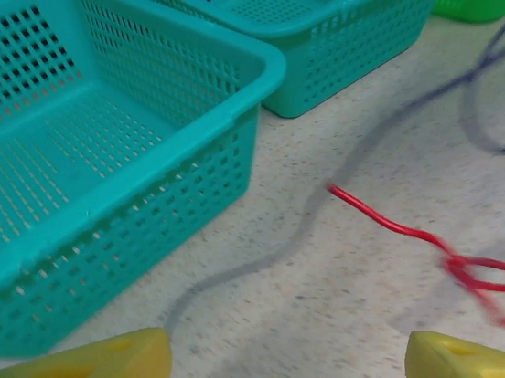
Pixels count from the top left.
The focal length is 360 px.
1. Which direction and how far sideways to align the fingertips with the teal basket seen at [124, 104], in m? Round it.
That's 0.18 meters left.
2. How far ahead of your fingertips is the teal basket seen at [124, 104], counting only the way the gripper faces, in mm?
328 millimeters ahead.
